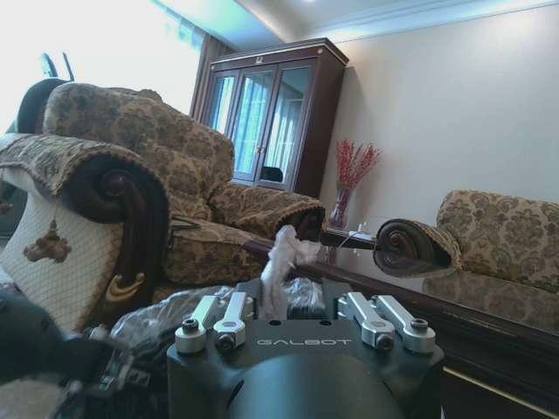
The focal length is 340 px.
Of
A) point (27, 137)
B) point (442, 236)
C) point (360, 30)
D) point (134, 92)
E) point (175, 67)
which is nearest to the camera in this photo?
point (27, 137)

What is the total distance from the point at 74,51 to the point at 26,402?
3.134m

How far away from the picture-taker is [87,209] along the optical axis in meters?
0.910

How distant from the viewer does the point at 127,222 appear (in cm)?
99.5

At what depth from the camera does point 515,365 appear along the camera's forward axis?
46.3 centimetres

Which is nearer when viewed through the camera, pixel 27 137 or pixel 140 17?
pixel 27 137

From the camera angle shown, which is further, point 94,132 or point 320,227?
point 320,227

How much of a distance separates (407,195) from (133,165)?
229.9 centimetres

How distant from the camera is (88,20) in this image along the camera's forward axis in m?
3.091

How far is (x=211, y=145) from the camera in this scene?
1927mm

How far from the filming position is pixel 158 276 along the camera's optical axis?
1113mm

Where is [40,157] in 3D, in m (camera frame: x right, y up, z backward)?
(-0.659, 0.151, -0.950)

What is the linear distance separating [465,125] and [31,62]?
3.507 metres

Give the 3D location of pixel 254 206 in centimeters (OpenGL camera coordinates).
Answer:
(-10.3, 2.5, -171.1)

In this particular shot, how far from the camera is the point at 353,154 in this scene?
2.965 meters

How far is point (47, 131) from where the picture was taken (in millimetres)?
1353

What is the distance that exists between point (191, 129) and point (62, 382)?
173.7 centimetres

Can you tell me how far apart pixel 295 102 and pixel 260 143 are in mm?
498

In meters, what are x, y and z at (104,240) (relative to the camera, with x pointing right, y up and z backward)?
(-0.509, -0.087, -1.012)

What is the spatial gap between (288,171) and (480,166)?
148.2cm

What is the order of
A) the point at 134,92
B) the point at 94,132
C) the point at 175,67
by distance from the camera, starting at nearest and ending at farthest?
the point at 94,132 < the point at 134,92 < the point at 175,67

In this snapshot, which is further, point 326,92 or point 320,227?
point 326,92

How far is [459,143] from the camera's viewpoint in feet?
8.327
